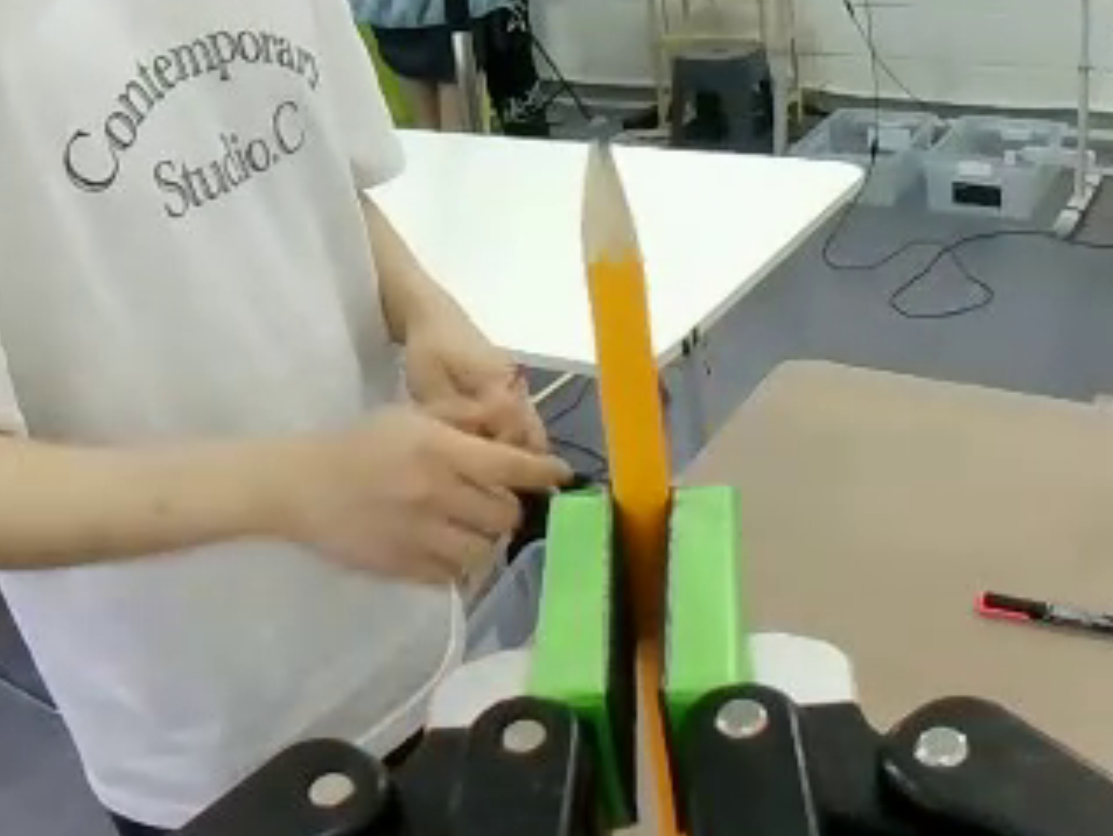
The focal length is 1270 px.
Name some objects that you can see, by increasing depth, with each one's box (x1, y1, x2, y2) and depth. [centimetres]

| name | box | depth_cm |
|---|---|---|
| white table | [374, 133, 861, 437] | 151.3 |
| clear plastic bin | [924, 115, 1074, 224] | 373.1 |
| clear plastic bin | [794, 108, 945, 206] | 404.1 |

